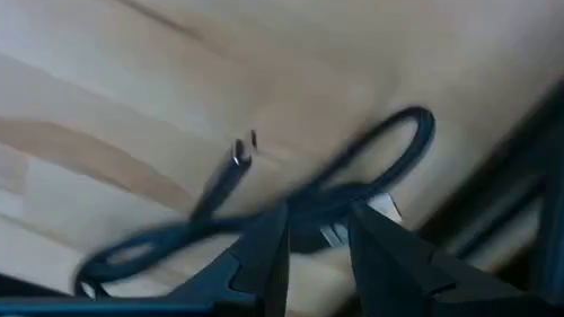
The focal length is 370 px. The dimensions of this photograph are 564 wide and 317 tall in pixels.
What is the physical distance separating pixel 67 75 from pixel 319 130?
0.105 meters

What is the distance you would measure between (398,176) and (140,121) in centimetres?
11.5

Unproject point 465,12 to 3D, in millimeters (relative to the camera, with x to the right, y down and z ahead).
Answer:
(63, -50, 124)

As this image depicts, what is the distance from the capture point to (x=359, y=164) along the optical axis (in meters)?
0.164

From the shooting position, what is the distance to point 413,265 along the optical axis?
67 millimetres

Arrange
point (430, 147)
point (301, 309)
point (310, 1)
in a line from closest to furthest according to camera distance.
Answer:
1. point (310, 1)
2. point (430, 147)
3. point (301, 309)

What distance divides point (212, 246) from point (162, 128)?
0.248 feet

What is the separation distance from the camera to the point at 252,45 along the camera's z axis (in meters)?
0.137

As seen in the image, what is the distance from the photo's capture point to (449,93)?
14.2 centimetres

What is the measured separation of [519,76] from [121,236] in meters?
0.205

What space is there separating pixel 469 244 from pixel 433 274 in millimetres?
124

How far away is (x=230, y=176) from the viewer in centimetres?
17.4

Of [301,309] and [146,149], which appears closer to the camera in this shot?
[146,149]

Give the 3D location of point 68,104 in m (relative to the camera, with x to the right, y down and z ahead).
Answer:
(-0.091, -0.023, 0.158)

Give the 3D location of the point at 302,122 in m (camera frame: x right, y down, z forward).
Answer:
(0.009, -0.015, 0.154)

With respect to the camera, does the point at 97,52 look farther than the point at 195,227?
No

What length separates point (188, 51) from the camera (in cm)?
14.0

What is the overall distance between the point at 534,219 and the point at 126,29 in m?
0.187

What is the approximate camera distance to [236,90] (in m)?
0.148

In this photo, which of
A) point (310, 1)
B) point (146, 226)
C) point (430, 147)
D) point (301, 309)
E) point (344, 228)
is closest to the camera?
point (310, 1)

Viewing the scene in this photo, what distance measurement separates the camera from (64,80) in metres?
0.151

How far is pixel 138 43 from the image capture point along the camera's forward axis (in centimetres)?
14.0

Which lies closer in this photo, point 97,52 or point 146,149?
point 97,52
